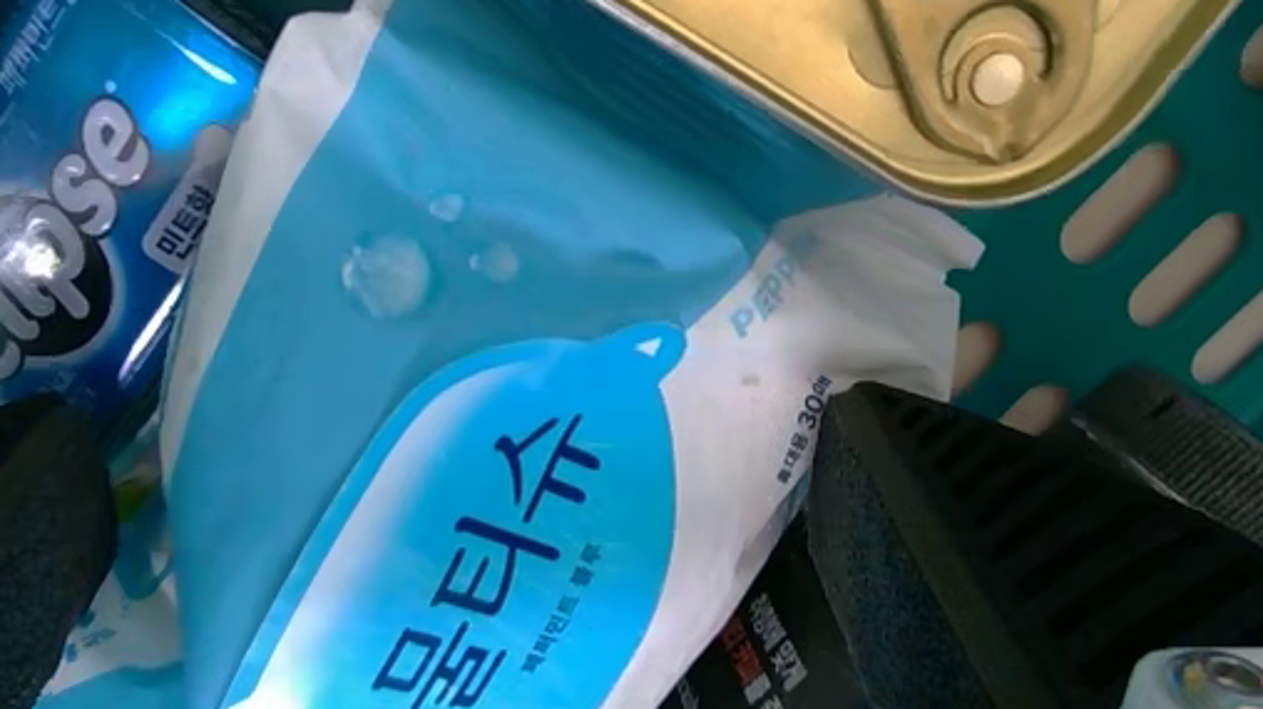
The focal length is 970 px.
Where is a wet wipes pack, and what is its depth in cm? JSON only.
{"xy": [525, 322], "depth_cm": 9.9}
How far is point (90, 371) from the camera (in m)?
0.127
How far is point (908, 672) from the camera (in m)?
0.088
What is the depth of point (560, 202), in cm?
9.9
